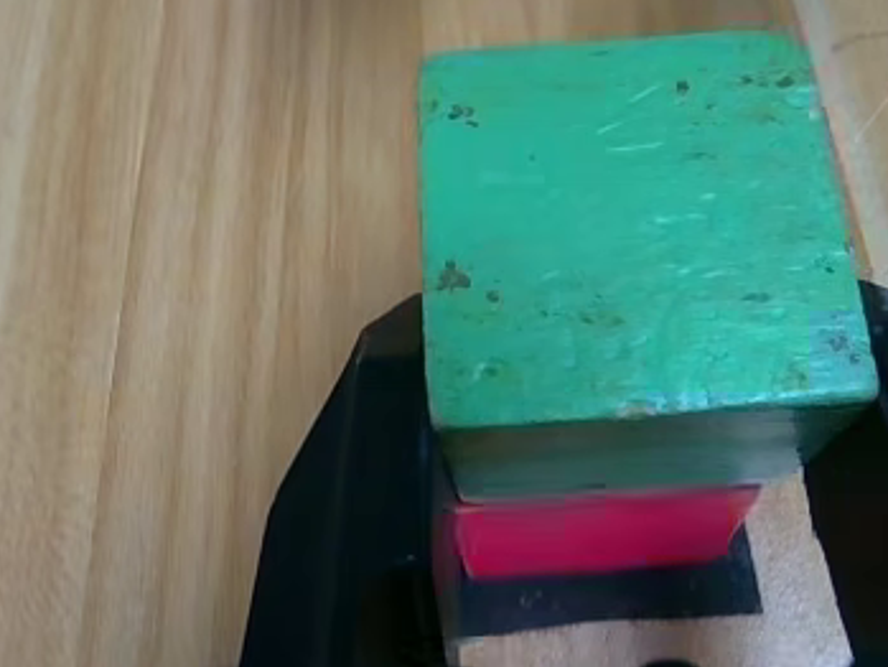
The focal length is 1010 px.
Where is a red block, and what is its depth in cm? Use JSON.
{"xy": [589, 535], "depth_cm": 13.1}
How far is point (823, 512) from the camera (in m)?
0.10
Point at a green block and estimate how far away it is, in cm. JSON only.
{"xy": [645, 309], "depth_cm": 8.8}
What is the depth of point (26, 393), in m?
0.18
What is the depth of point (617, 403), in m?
0.09
